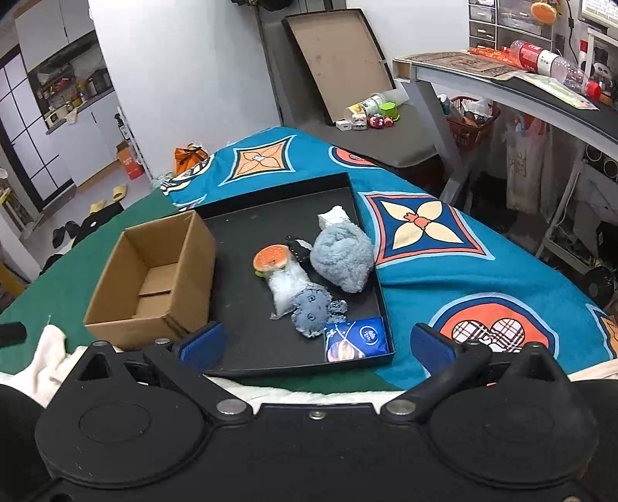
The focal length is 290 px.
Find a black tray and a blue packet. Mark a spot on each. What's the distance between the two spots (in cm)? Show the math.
Black tray: pixel (245, 224), depth ≈ 52.3 cm
Blue packet: pixel (361, 338), depth ≈ 31.5 cm
Difference across the image ≈ 23.8 cm
Depth difference = 52.3 − 31.5 = 20.8 cm
Straight-line distance = √(difference across the image² + depth difference²) = √(23.8² + 20.8²) = 31.6 cm
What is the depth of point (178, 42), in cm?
114.1
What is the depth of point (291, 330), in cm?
36.0
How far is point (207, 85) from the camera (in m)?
1.403
